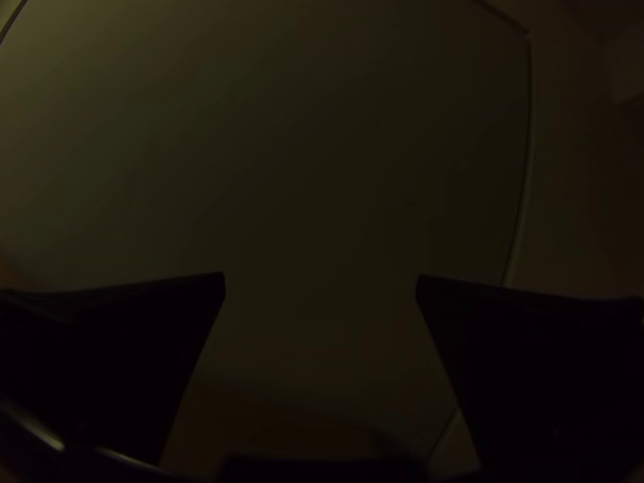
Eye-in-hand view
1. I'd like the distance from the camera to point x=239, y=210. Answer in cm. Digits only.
56.6
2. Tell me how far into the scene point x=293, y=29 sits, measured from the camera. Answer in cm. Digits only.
56.9
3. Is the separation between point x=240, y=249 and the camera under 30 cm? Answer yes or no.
No
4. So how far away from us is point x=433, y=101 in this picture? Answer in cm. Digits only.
61.7
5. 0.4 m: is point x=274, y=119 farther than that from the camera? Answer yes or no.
Yes
